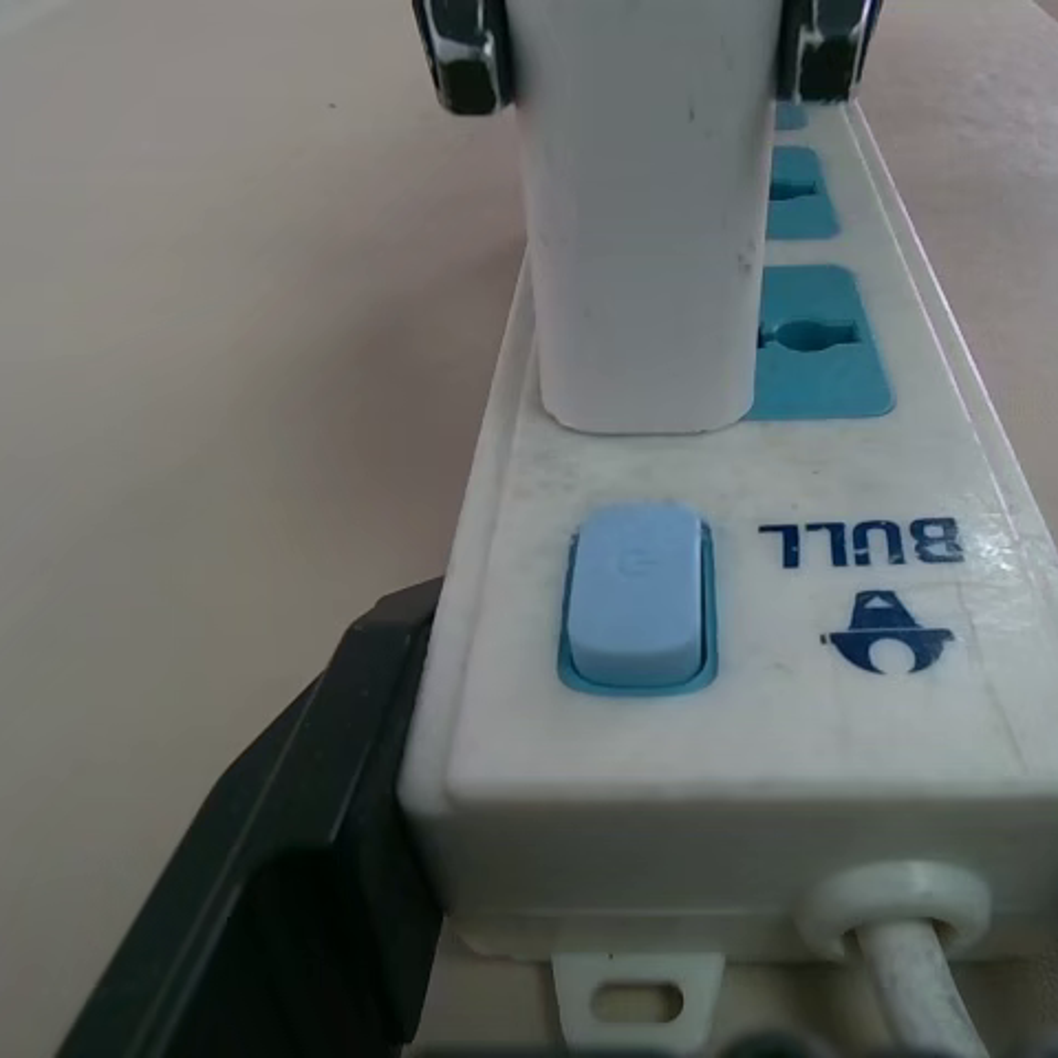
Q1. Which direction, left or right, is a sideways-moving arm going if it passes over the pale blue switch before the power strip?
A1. Right

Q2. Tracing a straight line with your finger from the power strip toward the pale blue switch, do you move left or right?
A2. Left

